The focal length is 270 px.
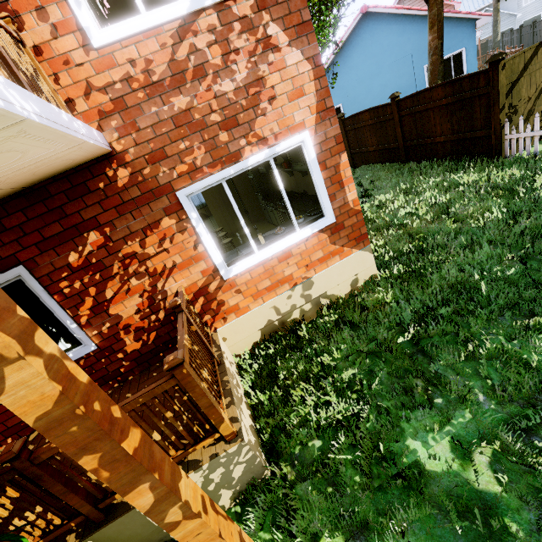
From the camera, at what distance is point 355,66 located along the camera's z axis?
1734 centimetres

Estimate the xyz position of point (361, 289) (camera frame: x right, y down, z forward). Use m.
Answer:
(1.57, 0.32, 4.70)

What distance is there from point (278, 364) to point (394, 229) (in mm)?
4231

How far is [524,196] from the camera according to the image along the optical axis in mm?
5426

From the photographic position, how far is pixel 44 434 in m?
1.02

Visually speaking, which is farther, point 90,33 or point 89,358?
point 89,358

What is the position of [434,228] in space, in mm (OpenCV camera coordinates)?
(3437, -897, 5684)

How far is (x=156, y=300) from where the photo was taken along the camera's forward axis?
3895 millimetres

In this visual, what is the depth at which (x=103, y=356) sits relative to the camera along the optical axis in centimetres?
392

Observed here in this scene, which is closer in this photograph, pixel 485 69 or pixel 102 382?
pixel 102 382

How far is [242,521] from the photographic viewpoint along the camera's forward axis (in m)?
2.51

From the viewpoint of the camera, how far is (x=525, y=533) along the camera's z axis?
1.93m

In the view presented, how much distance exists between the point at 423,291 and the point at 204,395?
12.2ft

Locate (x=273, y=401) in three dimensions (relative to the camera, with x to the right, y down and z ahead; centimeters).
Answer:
(4, 168, 348)

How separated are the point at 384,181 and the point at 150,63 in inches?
320

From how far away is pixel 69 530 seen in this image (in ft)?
8.04

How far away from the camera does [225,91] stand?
3348 mm

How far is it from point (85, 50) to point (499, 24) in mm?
34013

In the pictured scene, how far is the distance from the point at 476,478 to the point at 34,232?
5.10 m

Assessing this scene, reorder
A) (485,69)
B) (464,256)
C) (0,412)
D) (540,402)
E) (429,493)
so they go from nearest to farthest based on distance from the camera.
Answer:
(429,493), (540,402), (0,412), (464,256), (485,69)

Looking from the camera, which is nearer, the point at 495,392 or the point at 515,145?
the point at 495,392

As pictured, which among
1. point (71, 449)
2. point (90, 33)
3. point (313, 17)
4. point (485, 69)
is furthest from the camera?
point (313, 17)

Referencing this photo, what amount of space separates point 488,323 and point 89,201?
17.0 ft
